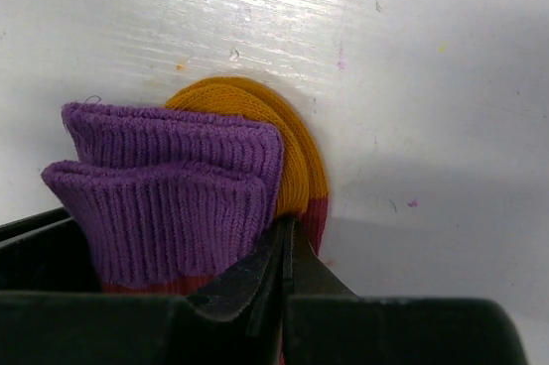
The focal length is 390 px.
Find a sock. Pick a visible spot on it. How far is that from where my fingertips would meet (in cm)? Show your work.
Where the fingertips would meet: pixel (287, 229), depth ~ 14.9 cm
Sock: pixel (166, 222), depth ~ 13.1 cm
Ahead = object depth - fingertip depth = 13.1 - 14.9 = -1.8 cm
Right of the fingertips ~ -4.0 cm
Down from the fingertips ~ -0.5 cm
Distance = sqrt(ahead**2 + right**2 + down**2) = sqrt((-1.8)**2 + (-4.0)**2 + (-0.5)**2) = 4.4 cm
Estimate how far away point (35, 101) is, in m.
0.158
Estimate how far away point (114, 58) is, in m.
0.145
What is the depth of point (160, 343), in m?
0.032
